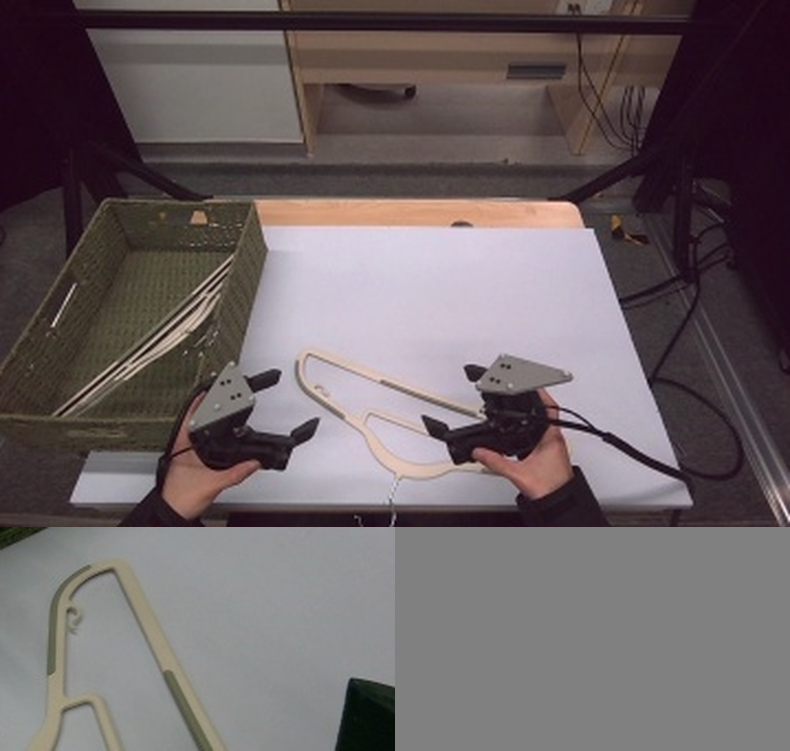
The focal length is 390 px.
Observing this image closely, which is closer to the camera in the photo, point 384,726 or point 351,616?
point 384,726

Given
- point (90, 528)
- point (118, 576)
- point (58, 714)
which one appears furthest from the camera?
point (90, 528)

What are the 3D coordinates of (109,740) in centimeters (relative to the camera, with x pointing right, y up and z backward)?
(-5.0, -5.8, -21.5)

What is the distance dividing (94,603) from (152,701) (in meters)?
0.105

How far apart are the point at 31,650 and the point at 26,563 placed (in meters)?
0.112

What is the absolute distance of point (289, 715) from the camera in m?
0.239

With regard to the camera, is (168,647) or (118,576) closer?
(168,647)

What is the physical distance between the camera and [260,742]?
22.5 centimetres

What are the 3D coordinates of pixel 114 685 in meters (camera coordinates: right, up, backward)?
(-0.054, -0.030, -0.248)

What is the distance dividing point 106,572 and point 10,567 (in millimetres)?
91

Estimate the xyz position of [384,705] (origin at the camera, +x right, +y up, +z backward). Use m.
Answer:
(0.039, -0.014, -0.089)

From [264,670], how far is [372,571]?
0.462ft

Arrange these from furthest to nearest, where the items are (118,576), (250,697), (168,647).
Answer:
(118,576), (168,647), (250,697)

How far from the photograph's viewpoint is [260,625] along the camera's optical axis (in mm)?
293

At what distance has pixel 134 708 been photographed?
0.775 ft

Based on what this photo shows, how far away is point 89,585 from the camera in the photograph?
0.320m

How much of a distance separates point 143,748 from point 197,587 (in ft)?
0.486

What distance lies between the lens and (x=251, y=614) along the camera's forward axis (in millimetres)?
300

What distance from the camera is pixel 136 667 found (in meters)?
0.260

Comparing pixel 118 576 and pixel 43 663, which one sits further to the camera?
pixel 118 576

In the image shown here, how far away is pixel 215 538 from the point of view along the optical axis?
37.0cm

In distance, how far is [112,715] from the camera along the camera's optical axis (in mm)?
231
